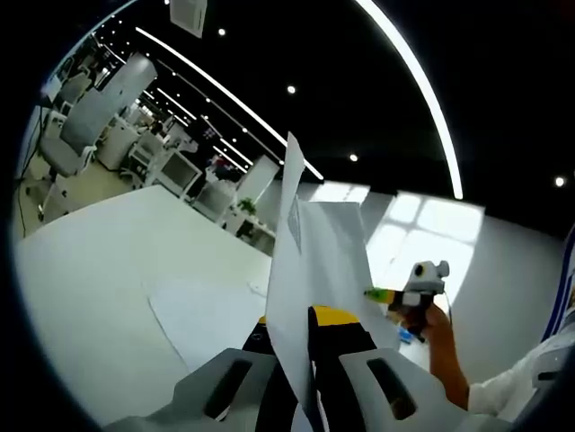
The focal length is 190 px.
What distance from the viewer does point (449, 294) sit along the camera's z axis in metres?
1.740

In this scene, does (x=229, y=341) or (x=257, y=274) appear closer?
(x=229, y=341)

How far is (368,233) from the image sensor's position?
10.573ft

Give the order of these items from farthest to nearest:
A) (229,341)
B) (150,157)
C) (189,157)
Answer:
(150,157)
(189,157)
(229,341)

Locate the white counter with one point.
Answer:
(109,261)

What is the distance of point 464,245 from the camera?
75.15 inches

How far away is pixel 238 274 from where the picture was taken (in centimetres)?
52.5

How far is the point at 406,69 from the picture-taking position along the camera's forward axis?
147.4cm

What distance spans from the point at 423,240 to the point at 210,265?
2.879 meters

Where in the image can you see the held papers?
(314, 261)

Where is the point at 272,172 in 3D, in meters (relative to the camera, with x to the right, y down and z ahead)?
(-1.057, -1.463, 6.046)

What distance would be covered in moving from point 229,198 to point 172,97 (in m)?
6.445

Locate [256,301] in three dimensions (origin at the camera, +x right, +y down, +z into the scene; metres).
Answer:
(-0.119, 0.208, 0.423)

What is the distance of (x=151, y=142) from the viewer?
221.4cm

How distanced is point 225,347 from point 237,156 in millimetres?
6849

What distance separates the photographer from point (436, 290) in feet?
0.950

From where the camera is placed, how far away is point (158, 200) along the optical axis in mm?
555

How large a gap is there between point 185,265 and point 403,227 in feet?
10.295
